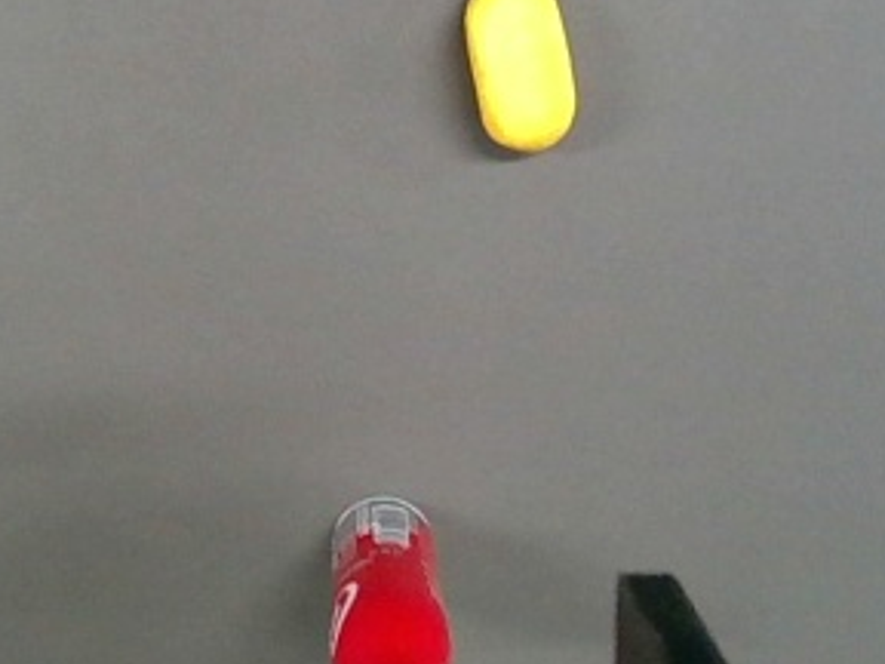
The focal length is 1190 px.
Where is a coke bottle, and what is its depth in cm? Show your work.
Location: (391, 622)
Endpoints: (330, 645), (450, 645)
Apparent size = 450 - 330 = 120 px
True size: about 5.1 cm
Distance = focal length * true size / apparent size = 1190 * 5.1 / 120 = 50.6 cm
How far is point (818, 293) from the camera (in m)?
0.60
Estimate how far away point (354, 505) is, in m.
0.61
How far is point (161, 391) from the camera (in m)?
0.60
